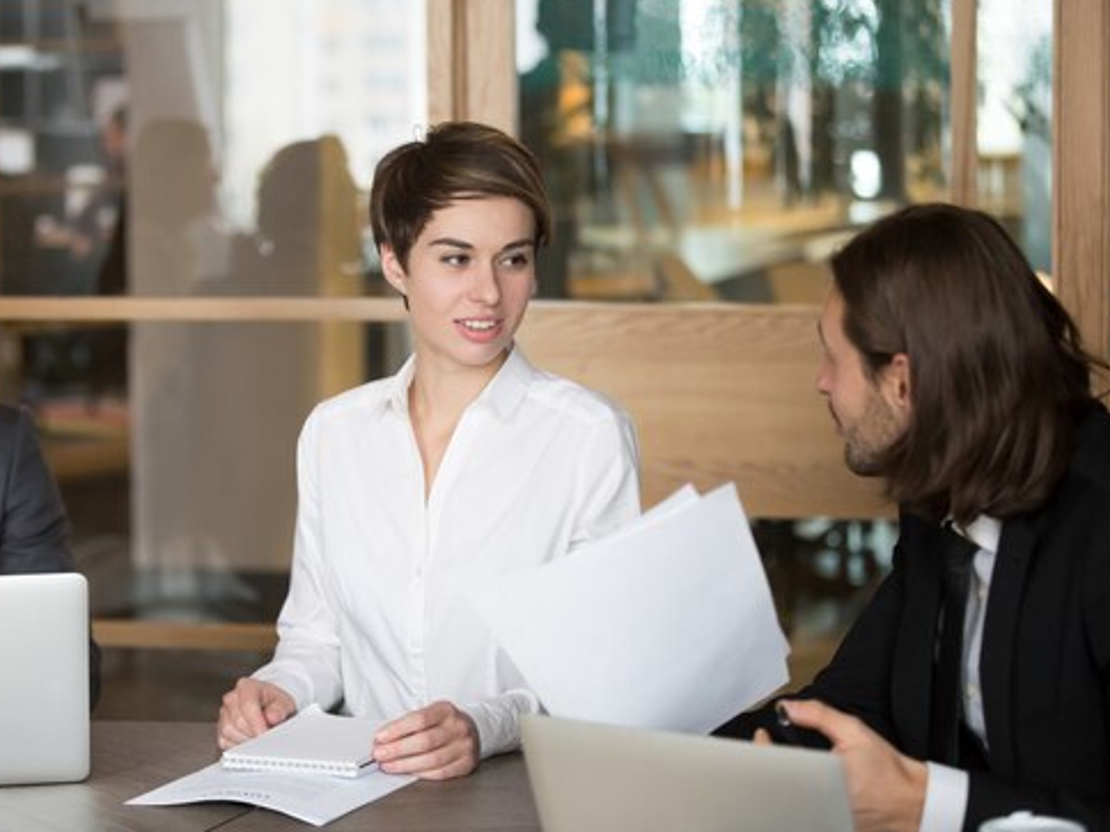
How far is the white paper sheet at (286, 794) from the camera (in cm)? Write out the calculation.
Opposite edges: (126, 803), (412, 780)
Physical size ≈ 30.5 cm
Size in pixels = √((412 − 126)² + (803 − 780)²) = 287 px
Focal length ≈ 2110 px
Depth = focal length × physical size ÷ size in pixels = 2110 × 30.5 ÷ 287 = 224.2 cm
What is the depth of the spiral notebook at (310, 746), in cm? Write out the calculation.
Opposite edges: (222, 754), (375, 765)
Physical size ≈ 17.2 cm
Size in pixels = √((375 − 222)² + (765 − 754)²) = 153 px
Depth = focal length × physical size ÷ size in pixels = 2110 × 17.2 ÷ 153 = 237.2 cm
